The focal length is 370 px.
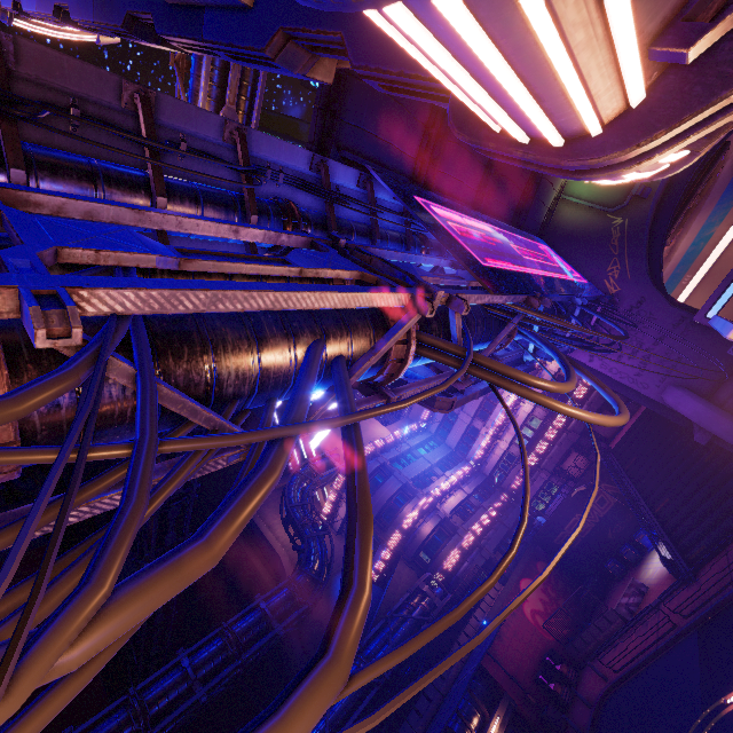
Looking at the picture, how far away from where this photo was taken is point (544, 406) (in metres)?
5.99

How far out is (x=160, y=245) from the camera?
11.8 ft

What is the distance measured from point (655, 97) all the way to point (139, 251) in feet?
11.5

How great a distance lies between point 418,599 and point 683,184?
29.9 meters

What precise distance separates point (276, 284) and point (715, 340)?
23286 mm

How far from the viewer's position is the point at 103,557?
1.46 m

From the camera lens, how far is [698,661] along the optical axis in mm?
15227

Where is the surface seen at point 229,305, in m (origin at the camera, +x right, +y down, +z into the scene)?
(-1.13, -0.51, 3.02)

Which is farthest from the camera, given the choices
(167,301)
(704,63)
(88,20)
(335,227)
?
(335,227)

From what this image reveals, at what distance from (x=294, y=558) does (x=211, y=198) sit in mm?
36195

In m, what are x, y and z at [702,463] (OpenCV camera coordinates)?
(19.68, 5.66, 21.45)

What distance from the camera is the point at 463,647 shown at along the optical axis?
7.72 feet

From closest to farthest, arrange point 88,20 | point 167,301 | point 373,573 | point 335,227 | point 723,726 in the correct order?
point 167,301, point 88,20, point 335,227, point 723,726, point 373,573

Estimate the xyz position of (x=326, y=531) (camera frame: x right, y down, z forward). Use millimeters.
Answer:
(-3265, 13674, 30281)

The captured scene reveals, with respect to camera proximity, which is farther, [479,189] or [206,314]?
[479,189]

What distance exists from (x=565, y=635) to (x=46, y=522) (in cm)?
3508

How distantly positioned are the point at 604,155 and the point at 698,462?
28302 millimetres

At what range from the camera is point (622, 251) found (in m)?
20.0

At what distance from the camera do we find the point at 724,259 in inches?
1476

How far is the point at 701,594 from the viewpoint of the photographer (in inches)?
667

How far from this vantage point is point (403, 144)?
10.1 m

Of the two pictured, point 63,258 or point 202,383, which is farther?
point 202,383
